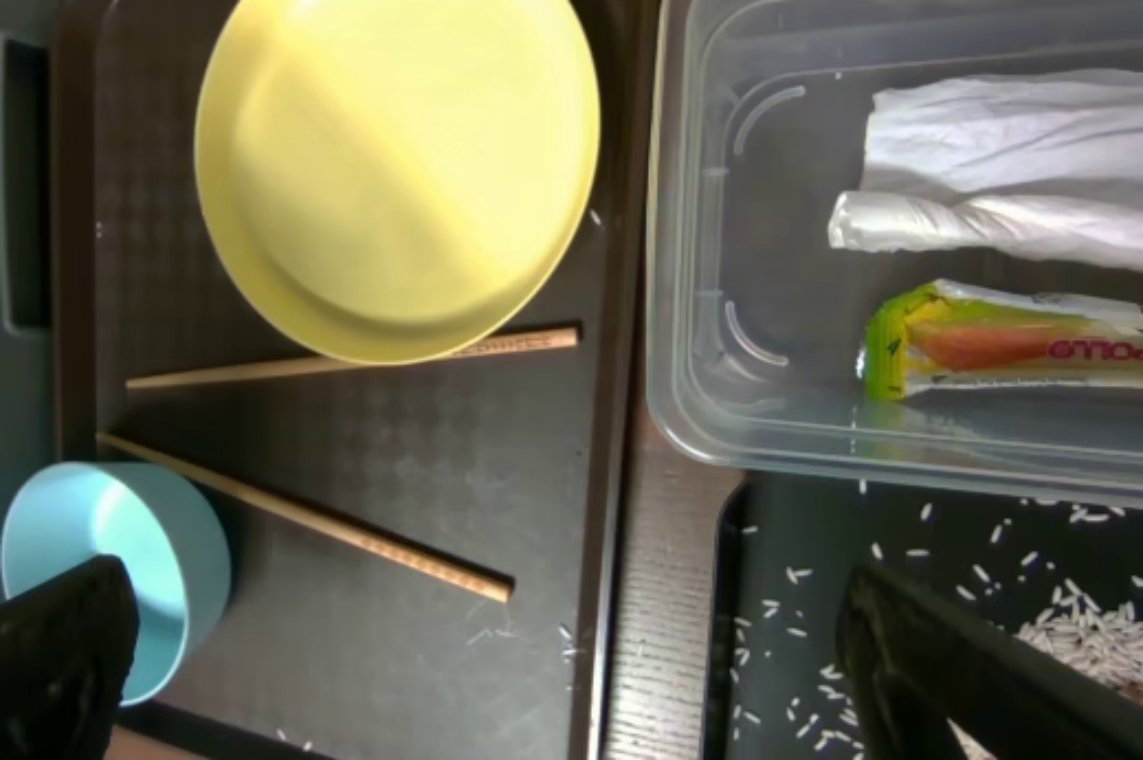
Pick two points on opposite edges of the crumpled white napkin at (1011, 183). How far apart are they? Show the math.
True size ≈ 5.5 cm
Edge pixels: (1006, 252), (1021, 74)
Apparent size = √((1021 - 1006)² + (252 - 74)²) = 179 px
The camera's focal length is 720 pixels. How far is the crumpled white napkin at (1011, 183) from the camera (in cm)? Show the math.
Depth = focal length × true size / apparent size = 720 × 5.5 / 179 = 22.1 cm
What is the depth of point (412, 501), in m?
0.327
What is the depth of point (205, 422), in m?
0.364
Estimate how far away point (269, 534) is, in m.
0.357
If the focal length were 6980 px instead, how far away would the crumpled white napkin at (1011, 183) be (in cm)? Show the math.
Depth = focal length × true size / apparent size = 6980 × 5.5 / 179 = 214.5 cm
